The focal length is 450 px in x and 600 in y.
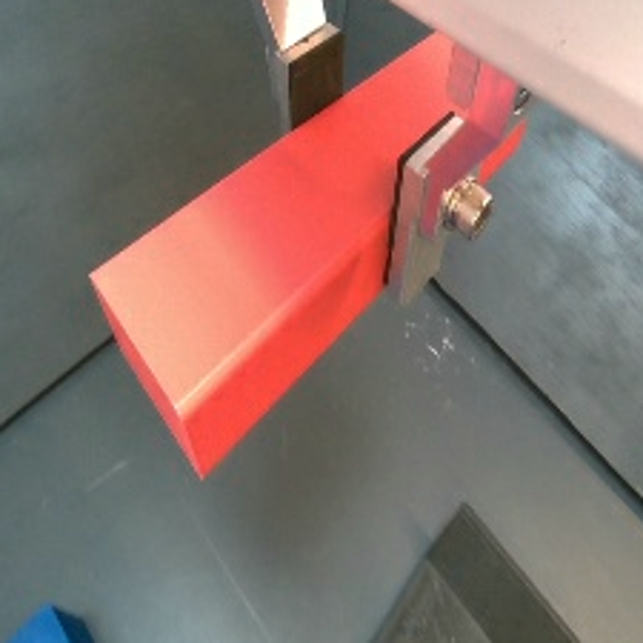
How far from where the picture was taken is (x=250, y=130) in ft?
1.29

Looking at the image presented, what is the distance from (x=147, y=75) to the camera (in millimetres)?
339

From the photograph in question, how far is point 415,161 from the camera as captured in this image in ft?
0.36

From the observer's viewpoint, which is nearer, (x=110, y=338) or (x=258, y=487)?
(x=258, y=487)

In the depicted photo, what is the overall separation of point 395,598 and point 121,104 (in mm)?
329

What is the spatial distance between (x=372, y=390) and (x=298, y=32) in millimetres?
255

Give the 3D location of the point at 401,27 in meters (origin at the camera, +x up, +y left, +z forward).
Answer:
(0.207, -0.075, 0.413)

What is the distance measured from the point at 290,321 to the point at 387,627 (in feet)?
0.76

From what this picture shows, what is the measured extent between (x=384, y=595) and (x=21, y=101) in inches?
13.63

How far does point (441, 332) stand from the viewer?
391mm

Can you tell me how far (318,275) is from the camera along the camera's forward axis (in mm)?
115

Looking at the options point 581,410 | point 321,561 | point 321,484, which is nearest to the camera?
point 321,561

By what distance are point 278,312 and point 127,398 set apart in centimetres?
26.8

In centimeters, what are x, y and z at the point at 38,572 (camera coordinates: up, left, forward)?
(-11.9, 17.8, 28.4)

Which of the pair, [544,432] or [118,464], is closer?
[118,464]

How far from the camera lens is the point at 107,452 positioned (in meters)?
0.32

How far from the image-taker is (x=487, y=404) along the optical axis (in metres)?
0.37

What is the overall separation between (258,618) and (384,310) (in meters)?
0.21

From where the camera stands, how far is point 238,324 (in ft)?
0.35

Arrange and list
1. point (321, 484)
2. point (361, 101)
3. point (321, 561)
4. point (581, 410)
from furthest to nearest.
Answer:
point (581, 410), point (321, 484), point (321, 561), point (361, 101)

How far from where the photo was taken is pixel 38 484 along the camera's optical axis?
30.5 centimetres

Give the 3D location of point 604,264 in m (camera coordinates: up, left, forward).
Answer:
(0.034, -0.223, 0.346)

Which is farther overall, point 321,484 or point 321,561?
point 321,484
